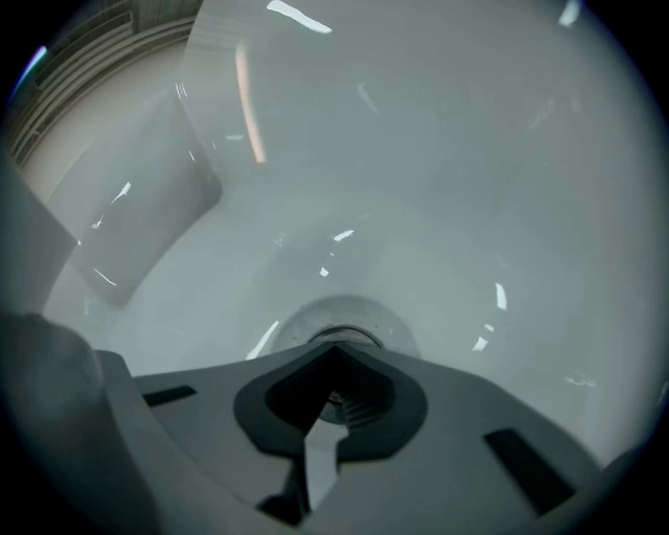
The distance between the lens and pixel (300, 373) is 6.8 cm.
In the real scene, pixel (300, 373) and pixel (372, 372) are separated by 3.6 cm, point to point.
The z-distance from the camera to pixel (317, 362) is 8.1 cm.
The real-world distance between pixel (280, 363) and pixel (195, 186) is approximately 49.4 cm.
